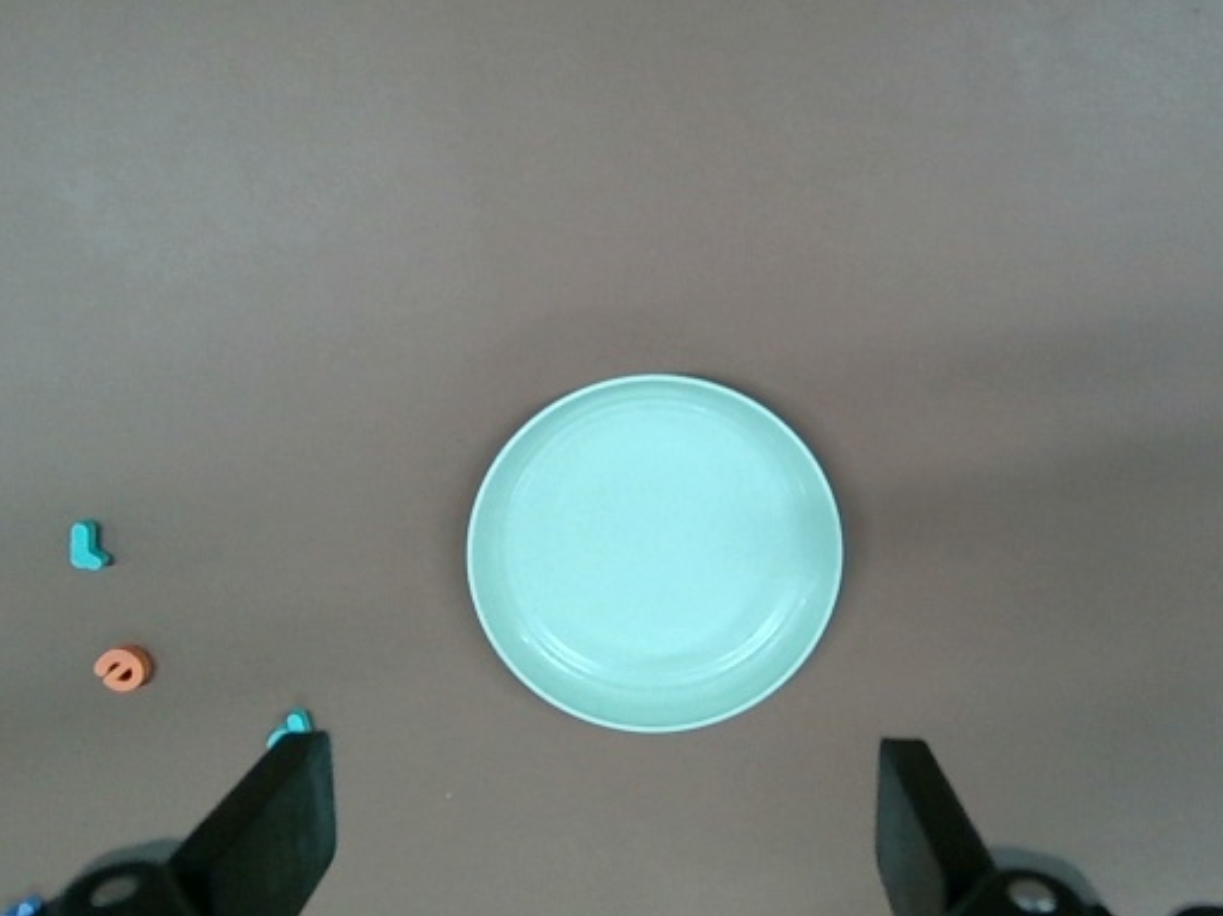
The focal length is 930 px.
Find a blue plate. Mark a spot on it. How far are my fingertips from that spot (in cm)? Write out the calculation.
Where the fingertips would meet: at (613, 758), depth ≈ 16.4 cm
Blue plate: at (655, 555), depth ≈ 51.2 cm
Ahead = object depth - fingertip depth = 51.2 - 16.4 = 34.8 cm
Right of the fingertips ≈ 0.0 cm
Down from the fingertips ≈ 1.4 cm
Total distance = sqrt(ahead^2 + right^2 + down^2) = sqrt(34.8^2 + 0.0^2 + 1.4^2) = 34.8 cm
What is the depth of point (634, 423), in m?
0.49
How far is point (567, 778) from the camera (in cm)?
54.2
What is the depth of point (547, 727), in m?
0.54
